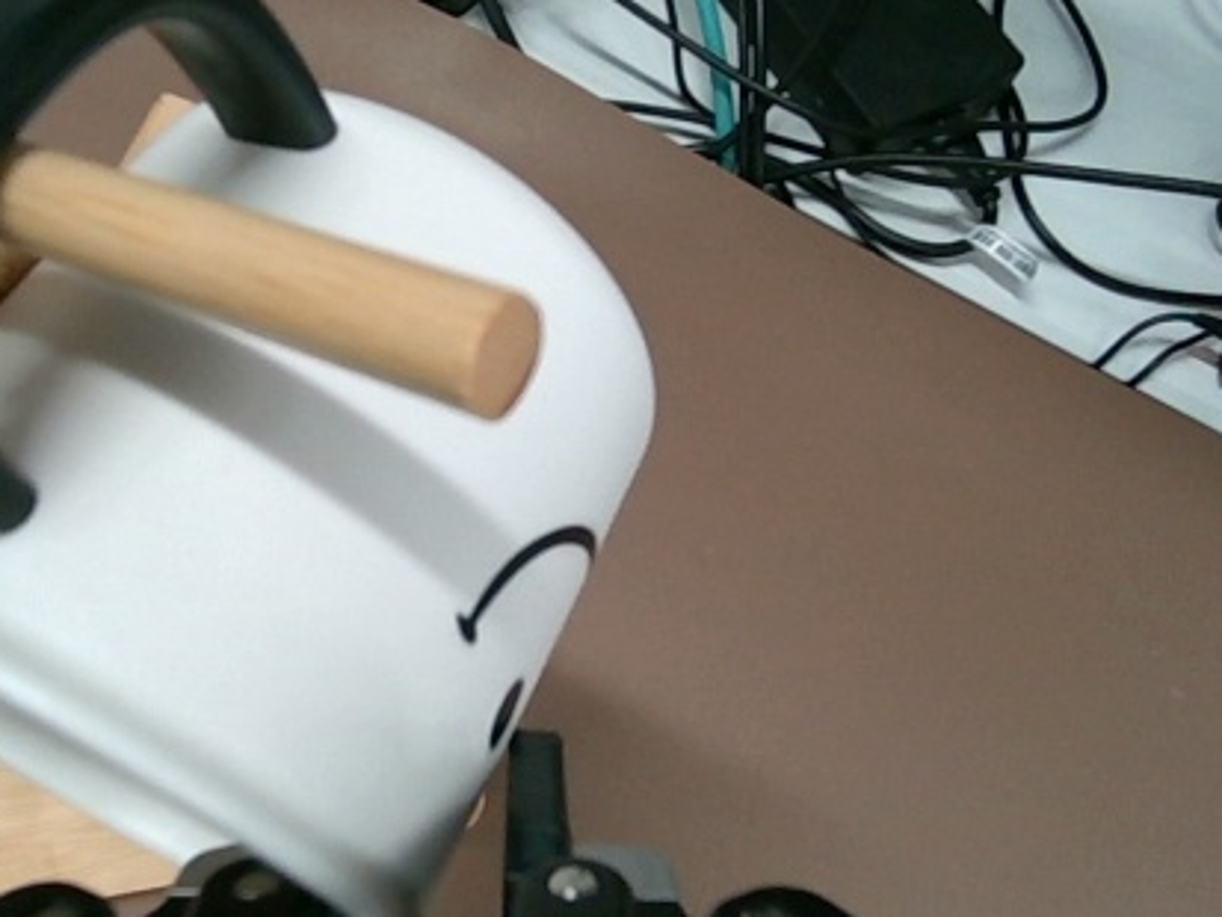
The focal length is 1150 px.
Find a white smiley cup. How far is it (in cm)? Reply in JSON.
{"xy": [244, 593], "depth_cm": 11.4}
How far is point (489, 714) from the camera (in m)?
0.134
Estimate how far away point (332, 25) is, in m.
0.489
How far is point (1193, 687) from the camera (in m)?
0.420
